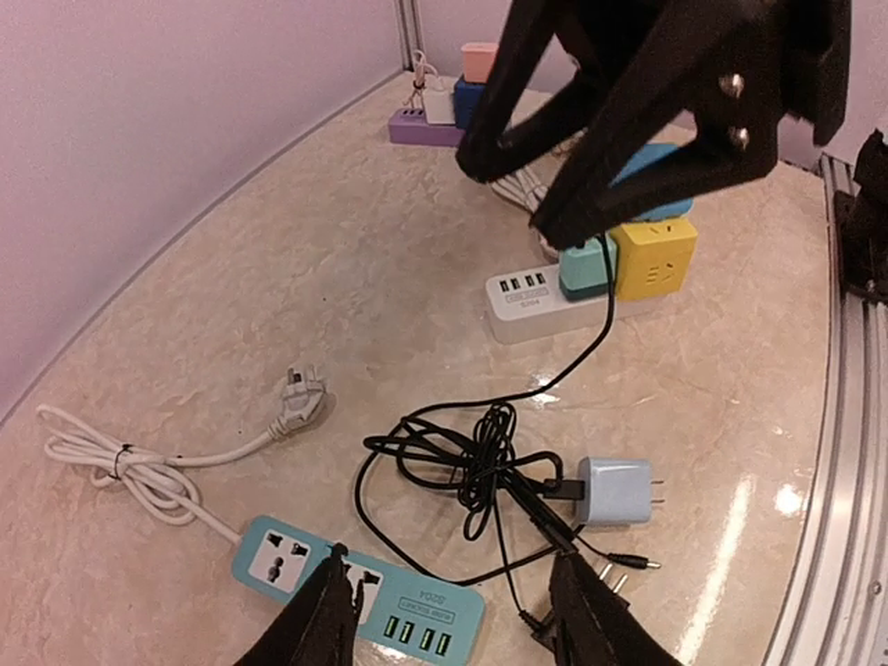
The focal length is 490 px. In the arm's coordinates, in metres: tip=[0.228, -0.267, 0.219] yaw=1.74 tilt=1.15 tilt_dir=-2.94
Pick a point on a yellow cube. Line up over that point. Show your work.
Yellow cube: pixel (655, 249)
Spot straight below the gripper: (484, 639)
Gap right in the image ≈ 0.145 m
Gap up in the image ≈ 0.237 m
Image right, in the arm's axes = (cos(yaw), sin(yaw)) = (cos(1.74), sin(1.74)) = (-0.168, 0.986)
Image up, in the arm's axes = (-sin(yaw), cos(yaw)) = (-0.986, -0.168)
Move = gap right · image right + gap up · image up = 0.145 · (-0.168, 0.986) + 0.237 · (-0.986, -0.168) = (-0.258, 0.103) m
New position = tip + move = (0.228, -0.267) + (-0.258, 0.103) = (-0.030, -0.164) m
Distance to move = √((-0.258)² + 0.103²) = 0.278 m
Lined up before moving (within 0.02 m)? 0.278 ≥ 0.02, so no
